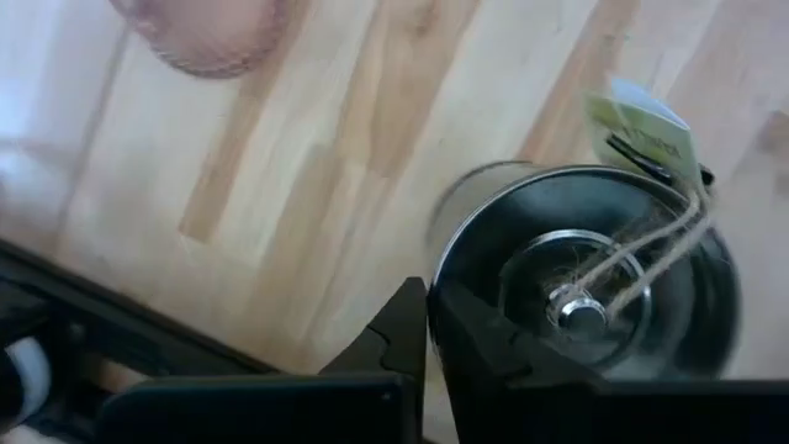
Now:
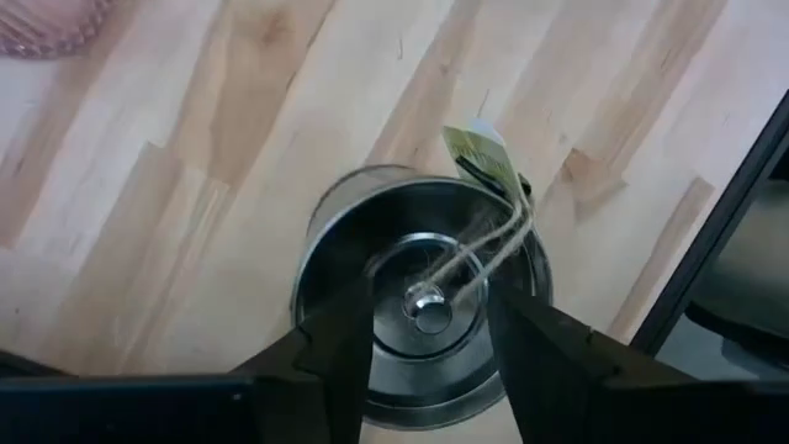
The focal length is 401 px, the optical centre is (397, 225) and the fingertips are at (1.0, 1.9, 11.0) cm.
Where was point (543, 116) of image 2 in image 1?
[733, 76]
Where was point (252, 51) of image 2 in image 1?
[406, 44]
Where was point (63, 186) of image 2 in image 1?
[246, 189]
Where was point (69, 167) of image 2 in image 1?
[250, 171]
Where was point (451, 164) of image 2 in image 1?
[601, 146]
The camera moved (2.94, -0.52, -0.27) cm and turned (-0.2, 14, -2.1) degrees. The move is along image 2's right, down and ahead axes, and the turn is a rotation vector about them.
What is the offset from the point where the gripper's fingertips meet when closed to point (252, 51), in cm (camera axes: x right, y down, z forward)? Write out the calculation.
In image 1: (406, 44)
Lens distortion: small
With the camera's turn undone = (406, 44) rotated by (0.2, -14, 2.1) degrees = (313, 37)
Shift in x = 313 - 252 = 61 px
Pixels from centre = 313 - 397 = -84 px
Depth = (focal length × move right - pixels from centre × move ahead) / shift = (401 × 2.94 - (-84) × (-0.27)) / 61 = (1178.94 - 22.68) / 61 = 1156.26 / 61 = 19.0 cm
Right of the camera = (x - centre x) × depth / focal length = (252 - 397) × 19.0 / 401 = -6.9 cm
Down from the camera = (y - centre y) × depth / focal length = (51 - 225) × 19.0 / 401 = -8.2 cm
From the fingertips = (right, down, depth) - fingertips = (-6.9, -8.2, 19.0) - (1.0, 1.9, 11.0) = (-7.9, -10.1, 8.0) cm
Between the fingers? no
